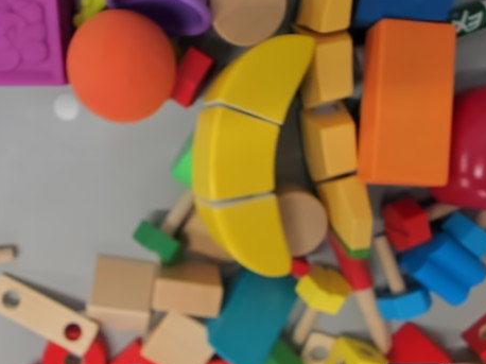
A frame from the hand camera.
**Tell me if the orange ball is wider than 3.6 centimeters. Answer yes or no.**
yes

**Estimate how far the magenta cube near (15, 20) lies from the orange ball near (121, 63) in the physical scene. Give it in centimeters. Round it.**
6

